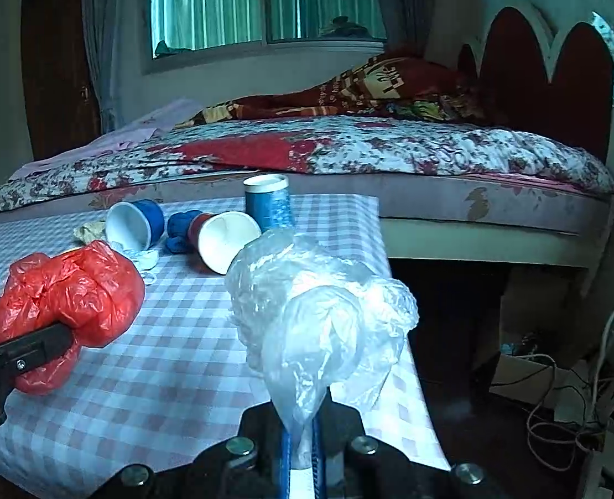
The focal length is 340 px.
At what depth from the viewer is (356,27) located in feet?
6.537

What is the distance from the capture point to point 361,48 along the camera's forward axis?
1.812 m

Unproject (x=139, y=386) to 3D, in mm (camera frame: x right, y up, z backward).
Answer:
(-129, -102, -223)

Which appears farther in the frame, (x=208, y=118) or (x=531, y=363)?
(x=208, y=118)

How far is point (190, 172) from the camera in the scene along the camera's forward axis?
691 mm

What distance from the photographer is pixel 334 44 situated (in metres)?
1.826

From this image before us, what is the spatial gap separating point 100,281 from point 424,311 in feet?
3.197

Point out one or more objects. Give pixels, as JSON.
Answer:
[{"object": "clear bag", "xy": [320, 320]}]

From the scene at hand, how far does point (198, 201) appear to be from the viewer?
0.633 metres

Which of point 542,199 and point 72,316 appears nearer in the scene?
point 72,316

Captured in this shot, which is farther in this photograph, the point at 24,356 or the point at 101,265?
the point at 101,265

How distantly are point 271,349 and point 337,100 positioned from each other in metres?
1.530

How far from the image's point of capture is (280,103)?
1.566m

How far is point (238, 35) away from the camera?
1865 millimetres

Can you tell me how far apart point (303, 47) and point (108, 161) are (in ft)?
5.234

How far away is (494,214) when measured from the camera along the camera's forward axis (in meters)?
0.674

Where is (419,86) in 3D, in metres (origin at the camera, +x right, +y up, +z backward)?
(0.465, 0.689, -1.246)

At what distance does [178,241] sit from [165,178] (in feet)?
1.116
